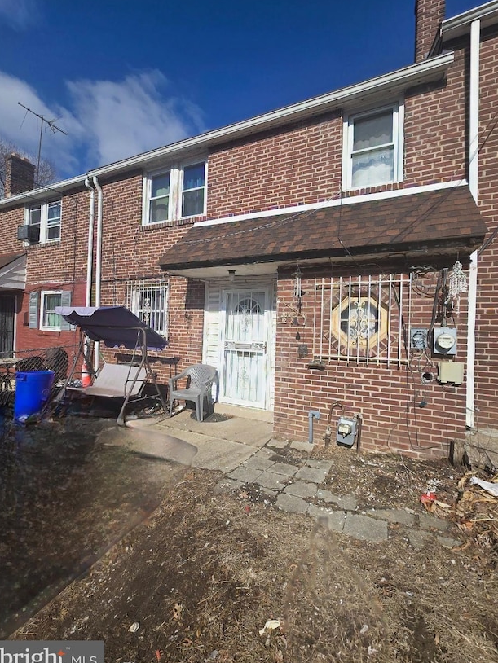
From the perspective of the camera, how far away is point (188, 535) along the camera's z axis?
2982 mm

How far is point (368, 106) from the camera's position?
552 centimetres

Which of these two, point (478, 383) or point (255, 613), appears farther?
point (478, 383)

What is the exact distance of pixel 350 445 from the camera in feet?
15.7

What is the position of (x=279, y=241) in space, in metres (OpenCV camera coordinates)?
(0.51, -1.47, 5.30)

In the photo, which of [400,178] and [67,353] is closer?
[400,178]

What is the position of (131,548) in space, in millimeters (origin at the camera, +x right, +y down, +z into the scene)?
(-1048, 1939, 2934)

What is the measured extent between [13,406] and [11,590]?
19.7 ft

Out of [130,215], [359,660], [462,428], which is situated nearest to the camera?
[359,660]

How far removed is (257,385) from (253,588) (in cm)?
435

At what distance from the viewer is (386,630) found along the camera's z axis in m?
2.04

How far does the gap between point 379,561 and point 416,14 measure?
8795 millimetres

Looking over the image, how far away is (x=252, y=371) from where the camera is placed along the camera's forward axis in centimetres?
670

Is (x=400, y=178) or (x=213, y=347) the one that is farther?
(x=213, y=347)

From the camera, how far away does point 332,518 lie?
10.5ft

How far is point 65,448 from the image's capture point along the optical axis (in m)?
5.17

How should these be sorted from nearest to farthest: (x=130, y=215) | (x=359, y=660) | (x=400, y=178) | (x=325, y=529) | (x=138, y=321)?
(x=359, y=660)
(x=325, y=529)
(x=400, y=178)
(x=138, y=321)
(x=130, y=215)

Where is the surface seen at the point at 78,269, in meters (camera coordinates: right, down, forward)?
(-4.78, -1.76, 9.20)

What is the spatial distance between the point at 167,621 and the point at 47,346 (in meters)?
9.46

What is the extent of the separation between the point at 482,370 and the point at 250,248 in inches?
153

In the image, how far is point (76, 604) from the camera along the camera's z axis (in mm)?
2393

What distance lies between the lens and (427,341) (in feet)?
14.6

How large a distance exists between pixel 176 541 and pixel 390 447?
3151 mm
